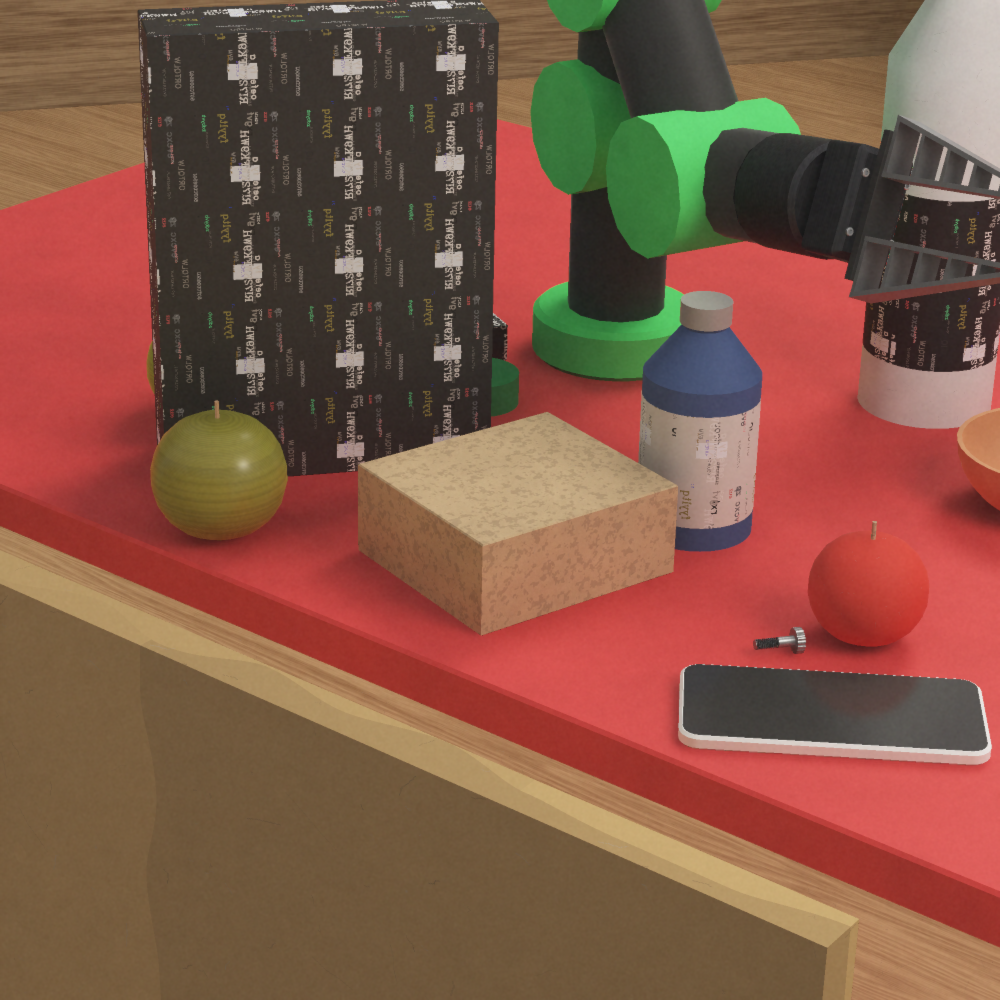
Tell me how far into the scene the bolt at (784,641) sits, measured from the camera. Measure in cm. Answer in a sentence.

In camera coordinates, the bolt at (784,641) has a depth of 132 cm.

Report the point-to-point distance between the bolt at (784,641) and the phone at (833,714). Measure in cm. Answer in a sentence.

The real-world distance between the bolt at (784,641) and the phone at (833,714) is approximately 8 cm.

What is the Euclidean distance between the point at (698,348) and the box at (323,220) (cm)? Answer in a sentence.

In the real scene, the point at (698,348) and the box at (323,220) are separated by 24 cm, point to point.

